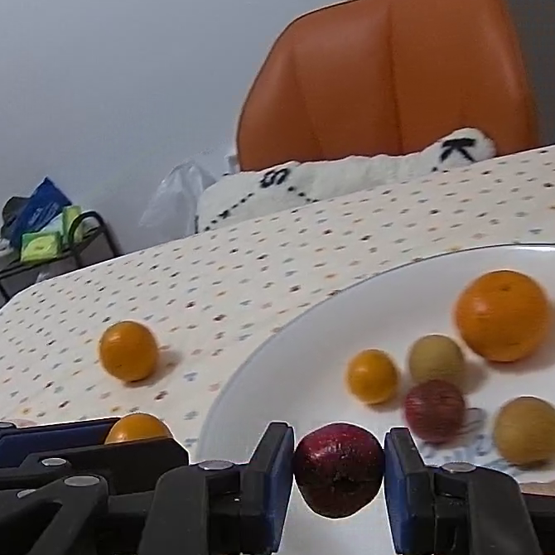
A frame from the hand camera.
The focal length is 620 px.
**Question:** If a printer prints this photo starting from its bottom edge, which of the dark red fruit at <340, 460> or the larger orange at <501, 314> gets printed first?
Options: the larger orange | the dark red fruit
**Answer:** the dark red fruit

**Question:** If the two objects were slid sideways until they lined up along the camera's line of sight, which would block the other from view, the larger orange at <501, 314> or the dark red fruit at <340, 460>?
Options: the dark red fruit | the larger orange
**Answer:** the dark red fruit

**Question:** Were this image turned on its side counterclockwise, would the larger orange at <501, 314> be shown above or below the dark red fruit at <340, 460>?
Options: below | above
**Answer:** above

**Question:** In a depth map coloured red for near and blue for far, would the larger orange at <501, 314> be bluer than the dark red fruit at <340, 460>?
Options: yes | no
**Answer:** yes

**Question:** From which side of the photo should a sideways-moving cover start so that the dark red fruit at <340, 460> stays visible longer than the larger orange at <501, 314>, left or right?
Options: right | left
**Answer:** right

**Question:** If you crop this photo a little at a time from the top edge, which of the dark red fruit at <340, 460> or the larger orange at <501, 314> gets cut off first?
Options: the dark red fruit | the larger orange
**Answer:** the larger orange

